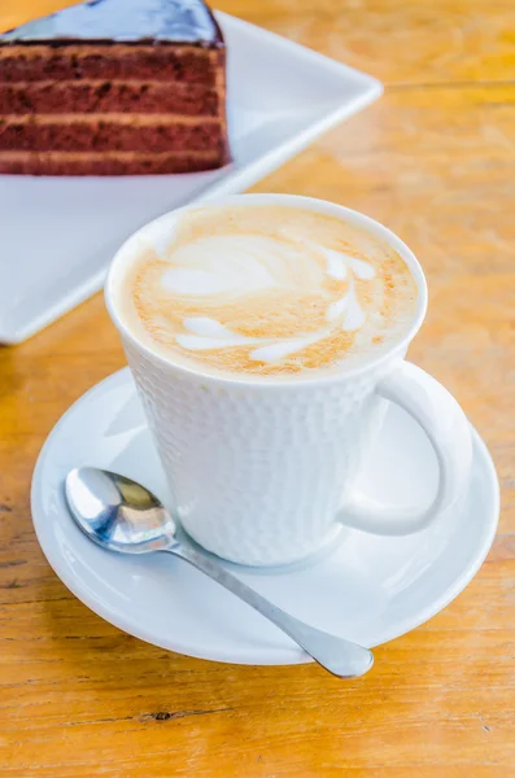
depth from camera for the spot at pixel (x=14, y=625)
425 mm
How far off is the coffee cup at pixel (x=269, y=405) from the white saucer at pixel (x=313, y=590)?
65 mm
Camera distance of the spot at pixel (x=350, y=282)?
429 mm
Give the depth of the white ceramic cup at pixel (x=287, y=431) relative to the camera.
396 mm
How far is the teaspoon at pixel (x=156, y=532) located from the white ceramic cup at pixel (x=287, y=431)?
63 mm
